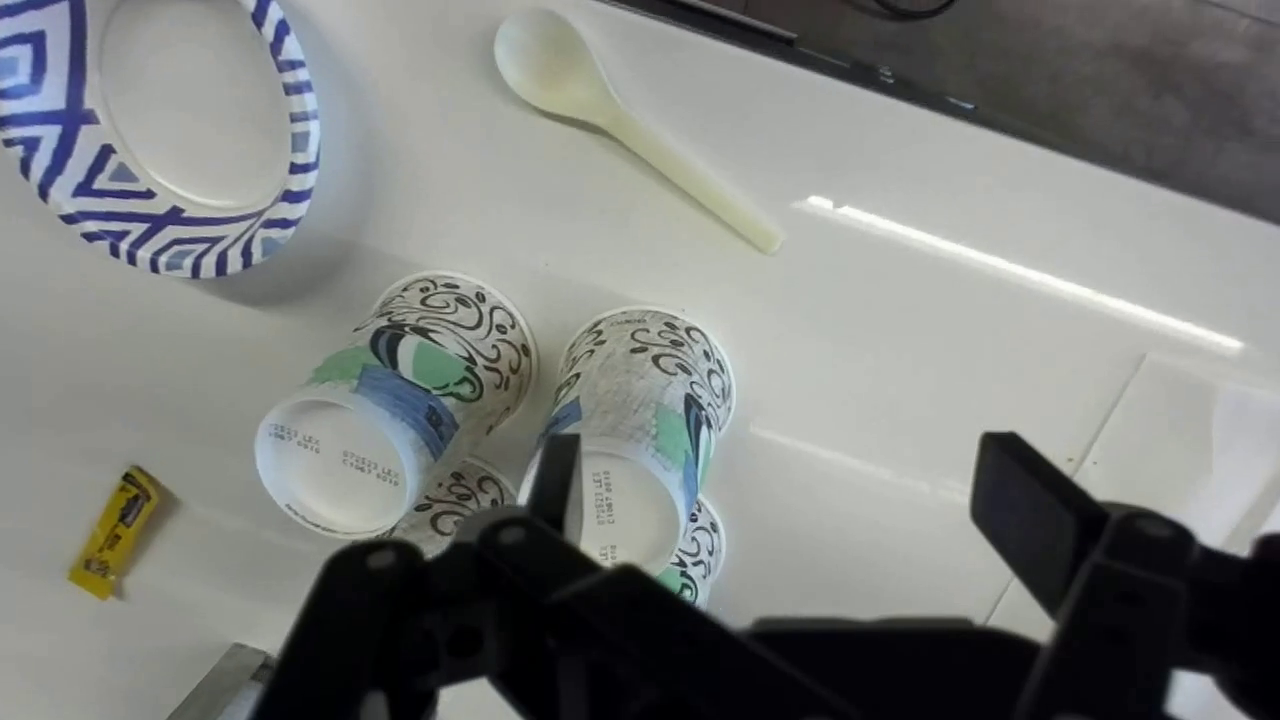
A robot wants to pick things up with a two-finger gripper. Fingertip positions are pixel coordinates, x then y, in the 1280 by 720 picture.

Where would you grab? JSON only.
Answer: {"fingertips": [[301, 345], [465, 494]]}

